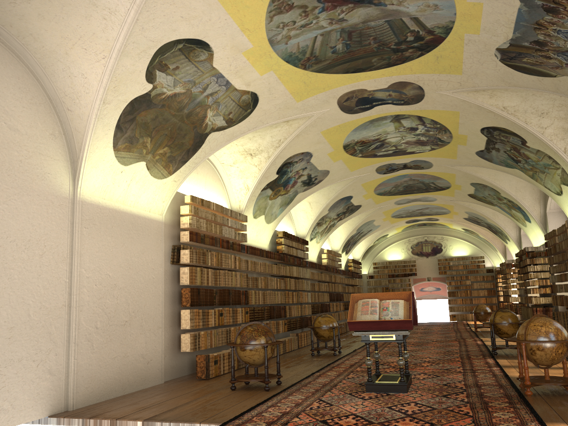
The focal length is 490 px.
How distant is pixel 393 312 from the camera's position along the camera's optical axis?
380 inches

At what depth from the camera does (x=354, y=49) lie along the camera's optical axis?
11.2 meters

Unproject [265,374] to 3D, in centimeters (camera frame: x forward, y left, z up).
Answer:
(1047, 38, -322)

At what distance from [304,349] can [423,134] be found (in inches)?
369

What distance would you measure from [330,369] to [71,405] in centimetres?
657

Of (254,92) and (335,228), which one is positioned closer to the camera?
(254,92)

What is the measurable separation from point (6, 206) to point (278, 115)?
24.7 feet

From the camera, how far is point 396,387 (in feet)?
31.3

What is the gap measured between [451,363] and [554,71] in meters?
7.79

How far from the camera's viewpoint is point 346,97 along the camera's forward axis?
13.8 m

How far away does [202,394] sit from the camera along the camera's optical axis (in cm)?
1032

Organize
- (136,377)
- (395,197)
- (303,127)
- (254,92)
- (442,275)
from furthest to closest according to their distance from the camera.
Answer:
(442,275) → (395,197) → (303,127) → (254,92) → (136,377)

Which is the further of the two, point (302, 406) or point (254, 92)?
point (254, 92)

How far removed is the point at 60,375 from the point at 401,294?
22.1 ft

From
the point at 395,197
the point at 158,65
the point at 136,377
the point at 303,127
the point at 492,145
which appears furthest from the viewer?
the point at 395,197

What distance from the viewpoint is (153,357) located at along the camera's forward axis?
11.8 metres

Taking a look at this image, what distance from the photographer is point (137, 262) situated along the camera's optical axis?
11517 mm

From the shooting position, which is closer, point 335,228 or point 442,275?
point 335,228

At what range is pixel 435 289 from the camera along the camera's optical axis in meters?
40.4

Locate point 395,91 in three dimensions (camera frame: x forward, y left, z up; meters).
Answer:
(13.57, -3.07, 3.63)

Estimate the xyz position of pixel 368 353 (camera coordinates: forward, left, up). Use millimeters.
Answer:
(9846, -1694, -2618)

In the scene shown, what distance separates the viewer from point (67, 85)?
9.26 meters

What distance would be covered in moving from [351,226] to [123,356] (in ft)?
71.1
